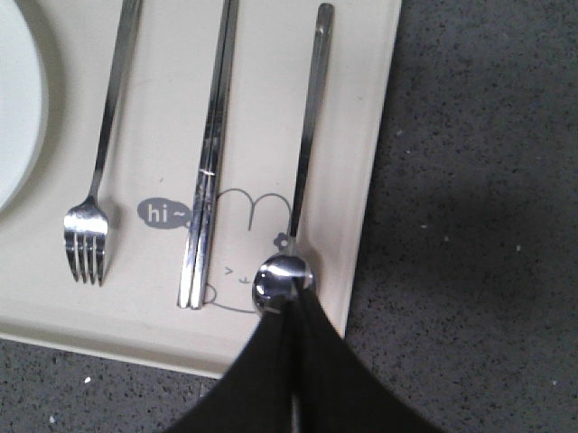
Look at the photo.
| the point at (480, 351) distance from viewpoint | 251 millimeters |
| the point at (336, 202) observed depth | 254 millimeters |
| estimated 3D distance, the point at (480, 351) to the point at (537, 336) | 32 millimeters |
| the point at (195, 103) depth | 257 millimeters |
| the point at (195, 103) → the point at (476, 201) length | 169 millimeters |
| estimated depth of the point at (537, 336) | 249 millimeters |
